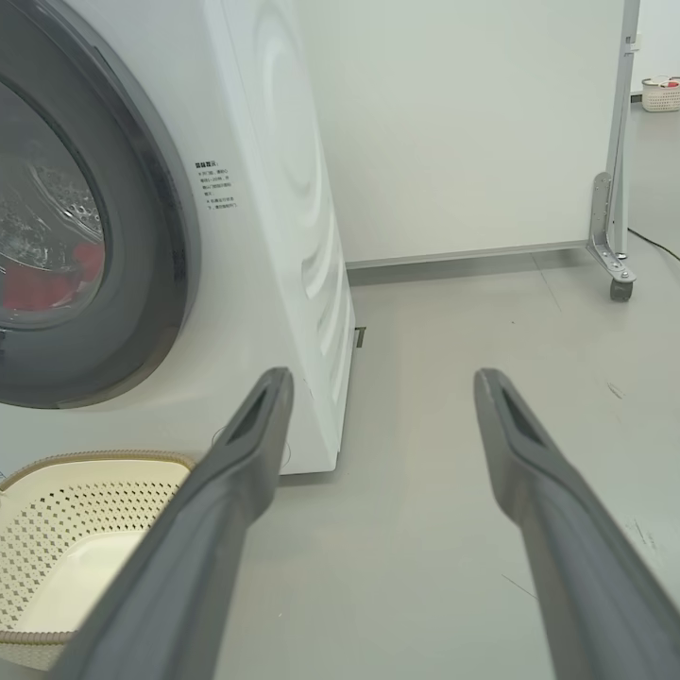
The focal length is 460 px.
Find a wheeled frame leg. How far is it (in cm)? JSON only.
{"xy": [598, 229], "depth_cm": 101.5}
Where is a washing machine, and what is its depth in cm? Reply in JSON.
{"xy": [23, 119], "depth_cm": 43.6}
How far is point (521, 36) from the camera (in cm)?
82.5
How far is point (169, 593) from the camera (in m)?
0.062
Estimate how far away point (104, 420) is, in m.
0.615
